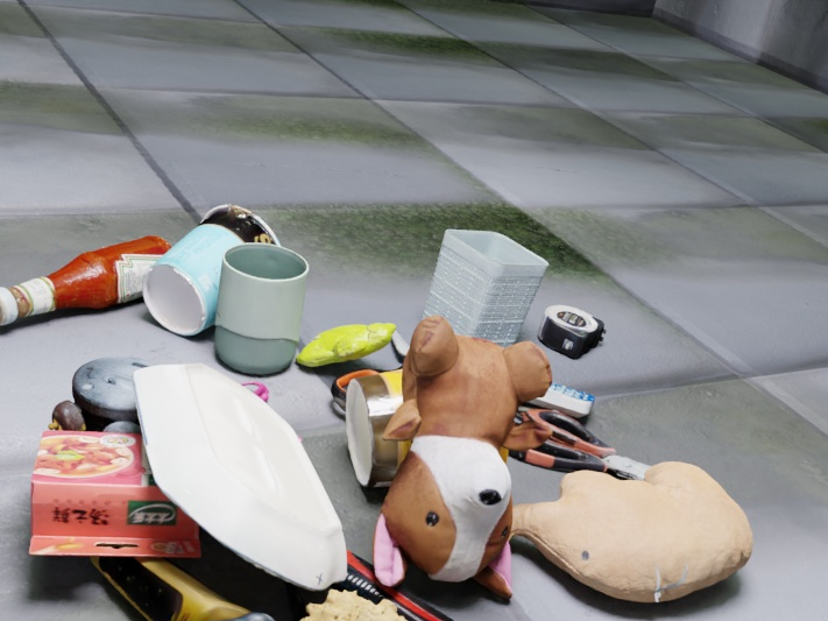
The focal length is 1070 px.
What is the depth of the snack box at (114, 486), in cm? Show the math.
Edge pixels: (30, 527), (199, 527)
Real span ≈ 11.9 cm
Span in the image = 199 - 30 = 169 px
Distance from the camera = focal length * real span / span in the image = 1070 * 11.9 / 169 = 75.3 cm
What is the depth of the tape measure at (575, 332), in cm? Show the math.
Edge pixels: (544, 312), (602, 339)
Real span ≈ 7.3 cm
Span in the image = sqrt((602 - 544)^2 + (339 - 312)^2) = 64 px
Distance from the camera = focal length * real span / span in the image = 1070 * 7.3 / 64 = 122.0 cm
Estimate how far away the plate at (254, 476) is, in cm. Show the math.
Edge pixels: (134, 373), (347, 565)
Real span ≈ 21.1 cm
Span in the image = sqrt((347 - 134)^2 + (565 - 373)^2) = 287 px
Distance from the camera = focal length * real span / span in the image = 1070 * 21.1 / 287 = 78.7 cm
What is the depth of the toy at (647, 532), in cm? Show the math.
Edge pixels: (512, 535), (742, 509)
Real span ≈ 18.7 cm
Span in the image = sqrt((742 - 512)^2 + (535 - 509)^2) = 231 px
Distance from the camera = focal length * real span / span in the image = 1070 * 18.7 / 231 = 86.6 cm
